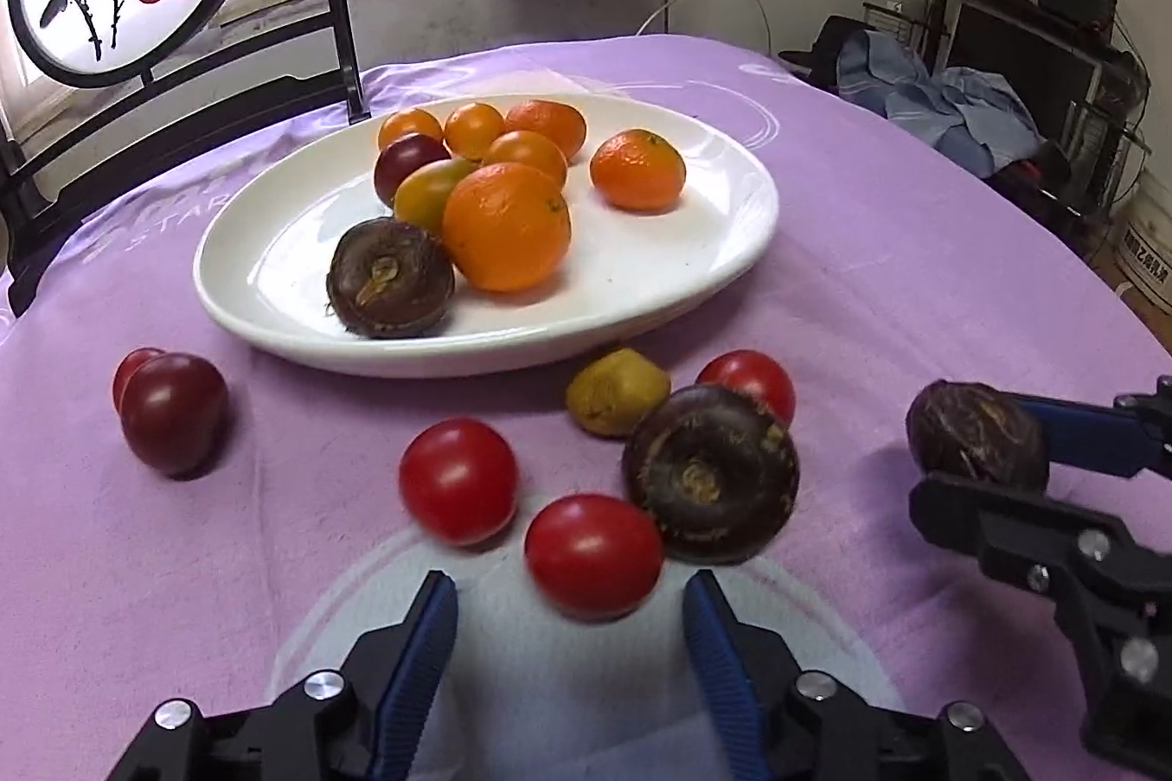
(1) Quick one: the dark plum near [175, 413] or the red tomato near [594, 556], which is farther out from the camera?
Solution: the dark plum
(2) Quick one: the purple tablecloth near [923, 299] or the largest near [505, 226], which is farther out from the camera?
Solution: the purple tablecloth
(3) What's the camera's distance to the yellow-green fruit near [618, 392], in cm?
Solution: 14.0 cm
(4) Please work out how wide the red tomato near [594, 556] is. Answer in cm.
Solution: 3.1 cm
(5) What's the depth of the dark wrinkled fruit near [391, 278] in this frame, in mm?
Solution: 154 mm
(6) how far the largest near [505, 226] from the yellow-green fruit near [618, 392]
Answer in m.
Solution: 0.068 m
